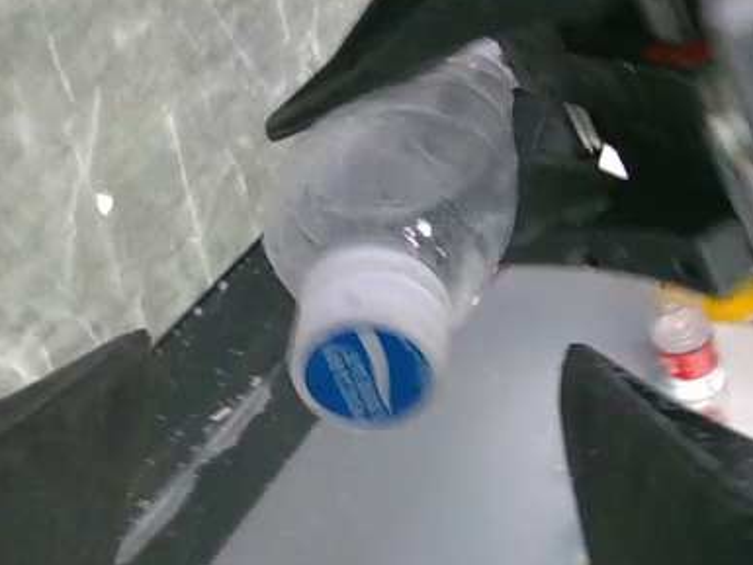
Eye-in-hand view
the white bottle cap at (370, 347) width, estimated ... 29 millimetres
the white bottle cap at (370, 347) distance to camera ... 140 millimetres
